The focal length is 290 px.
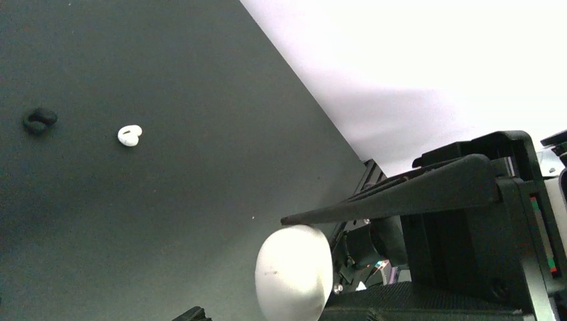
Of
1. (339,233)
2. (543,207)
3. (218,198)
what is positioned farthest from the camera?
(339,233)

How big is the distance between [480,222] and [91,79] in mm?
401

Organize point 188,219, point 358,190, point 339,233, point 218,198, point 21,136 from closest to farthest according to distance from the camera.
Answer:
point 21,136 < point 188,219 < point 218,198 < point 339,233 < point 358,190

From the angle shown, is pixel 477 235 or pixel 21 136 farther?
pixel 21 136

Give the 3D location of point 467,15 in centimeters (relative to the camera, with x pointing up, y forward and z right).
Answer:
(28.4, 55.2, 34.9)

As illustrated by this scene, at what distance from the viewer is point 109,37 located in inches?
15.18

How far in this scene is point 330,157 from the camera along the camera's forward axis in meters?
0.633

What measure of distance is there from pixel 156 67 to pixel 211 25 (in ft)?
0.648

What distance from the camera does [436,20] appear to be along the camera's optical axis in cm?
57.7

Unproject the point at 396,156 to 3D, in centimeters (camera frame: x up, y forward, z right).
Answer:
(1.5, 73.3, 27.8)

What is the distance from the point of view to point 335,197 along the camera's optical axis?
574 mm

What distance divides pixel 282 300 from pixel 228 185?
0.313 m

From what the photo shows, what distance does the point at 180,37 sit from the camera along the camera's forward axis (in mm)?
484

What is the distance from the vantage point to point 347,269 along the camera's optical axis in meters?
0.472

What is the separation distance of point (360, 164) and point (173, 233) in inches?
19.60

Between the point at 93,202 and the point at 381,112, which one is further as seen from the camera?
the point at 381,112

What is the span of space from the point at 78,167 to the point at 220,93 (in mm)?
252

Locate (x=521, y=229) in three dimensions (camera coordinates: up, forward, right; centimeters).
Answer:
(-2.5, 10.7, 8.7)

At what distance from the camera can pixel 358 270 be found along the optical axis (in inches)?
19.35

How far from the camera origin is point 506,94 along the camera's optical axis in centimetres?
57.8

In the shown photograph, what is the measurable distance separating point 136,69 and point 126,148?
12.7 centimetres

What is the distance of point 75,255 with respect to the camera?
256mm

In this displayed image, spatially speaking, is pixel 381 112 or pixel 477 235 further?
pixel 381 112
